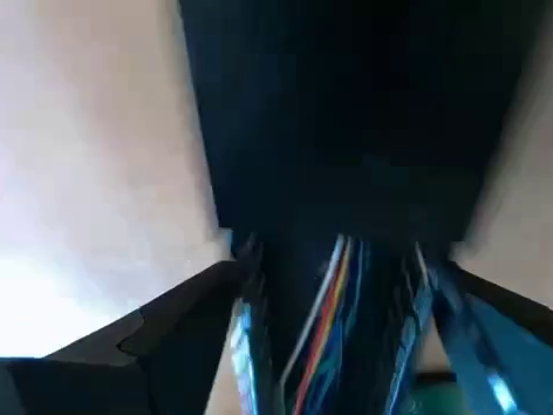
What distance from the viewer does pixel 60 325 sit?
199 mm

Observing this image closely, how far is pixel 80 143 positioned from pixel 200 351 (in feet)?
0.273

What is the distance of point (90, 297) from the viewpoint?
0.179 m

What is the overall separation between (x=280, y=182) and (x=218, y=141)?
0.071ft

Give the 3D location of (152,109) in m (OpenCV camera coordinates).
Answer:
(-0.036, -0.028, 0.113)

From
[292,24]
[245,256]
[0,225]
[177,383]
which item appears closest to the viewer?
[177,383]

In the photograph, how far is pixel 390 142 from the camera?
0.335ft

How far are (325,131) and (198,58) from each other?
0.125 ft

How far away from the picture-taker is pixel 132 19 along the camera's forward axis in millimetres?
97

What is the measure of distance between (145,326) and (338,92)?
0.228 ft

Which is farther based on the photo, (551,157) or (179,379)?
(551,157)

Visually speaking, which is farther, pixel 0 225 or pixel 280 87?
pixel 0 225

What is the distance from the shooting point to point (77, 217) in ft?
0.480

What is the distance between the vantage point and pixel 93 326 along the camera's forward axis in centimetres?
19.6

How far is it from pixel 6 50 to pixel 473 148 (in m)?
0.132

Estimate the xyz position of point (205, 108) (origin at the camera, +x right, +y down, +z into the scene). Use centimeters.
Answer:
(-1.9, -2.8, 10.7)

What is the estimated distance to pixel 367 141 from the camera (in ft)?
0.336

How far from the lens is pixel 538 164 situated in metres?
0.106

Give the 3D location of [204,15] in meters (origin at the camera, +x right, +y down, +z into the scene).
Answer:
(-0.017, -0.046, 0.093)

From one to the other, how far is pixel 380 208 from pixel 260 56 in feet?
0.179

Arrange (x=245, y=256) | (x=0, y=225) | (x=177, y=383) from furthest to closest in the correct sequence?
(x=0, y=225), (x=245, y=256), (x=177, y=383)

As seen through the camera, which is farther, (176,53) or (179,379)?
(176,53)

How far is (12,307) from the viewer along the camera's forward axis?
0.193 metres
